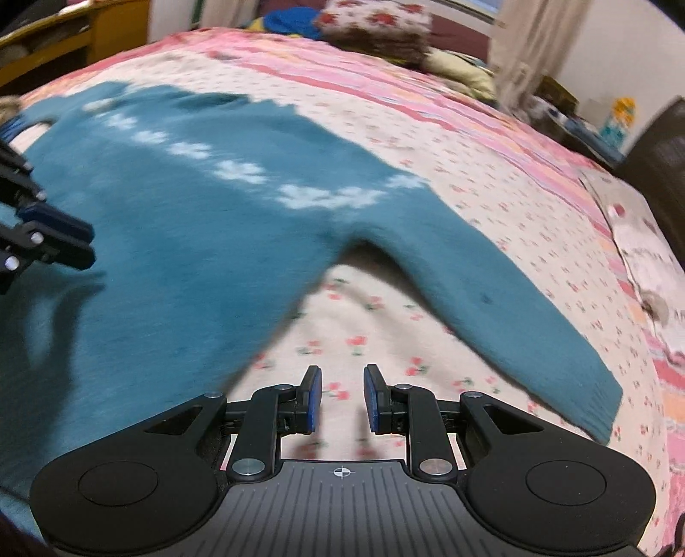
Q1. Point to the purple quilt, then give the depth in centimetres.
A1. I don't see any purple quilt in this image.

Q2. Distance from camera to point (293, 74): does it exceed 40 cm? Answer yes or no.
A2. Yes

Q3. Say how far point (574, 178) is from point (256, 114).
A3. ~84.2 cm

